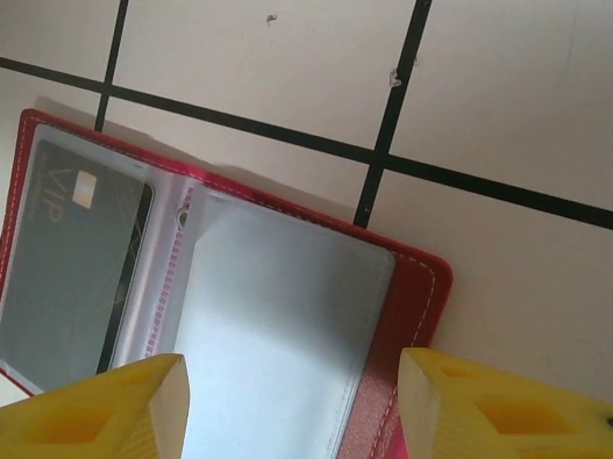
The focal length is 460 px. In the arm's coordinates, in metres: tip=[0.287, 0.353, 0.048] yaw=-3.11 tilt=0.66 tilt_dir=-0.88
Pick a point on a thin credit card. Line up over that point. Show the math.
Thin credit card: at (86, 209)
Spot straight below the gripper: (340, 340)
Error right in the image ≈ -0.084 m
Error up in the image ≈ 0.037 m
Image right, in the arm's axes = (cos(yaw), sin(yaw)) = (cos(-3.11), sin(-3.11)) = (-1.000, -0.032)
Image up, in the arm's axes = (-sin(yaw), cos(yaw)) = (0.032, -1.000)
Move = error right × image right + error up × image up = -0.084 × (-1.000, -0.032) + 0.037 × (0.032, -1.000) = (0.085, -0.034) m
Goal = tip + move = (0.287, 0.353) + (0.085, -0.034) = (0.372, 0.319) m
Length of the move = √(0.085² + (-0.034)²) = 0.092 m
Lined up to begin with (within 0.02 m)? 0.092 ≥ 0.02, so no
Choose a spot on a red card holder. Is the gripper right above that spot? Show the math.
Red card holder: at (372, 445)
Spot straight below the gripper: (340, 340)
Error right in the image ≈ 0.007 m
Error up in the image ≈ -0.027 m
Image right, in the arm's axes = (cos(yaw), sin(yaw)) = (cos(-3.11), sin(-3.11)) = (-1.000, -0.032)
Image up, in the arm's axes = (-sin(yaw), cos(yaw)) = (0.032, -1.000)
Move = error right × image right + error up × image up = 0.007 × (-1.000, -0.032) + (-0.027) × (0.032, -1.000) = (-0.008, 0.027) m
Goal = tip + move = (0.287, 0.353) + (-0.008, 0.027) = (0.279, 0.380) m
Length of the move = √((-0.008)² + 0.027²) = 0.028 m
Lined up (within 0.02 m)? 0.028 ≥ 0.02, so no
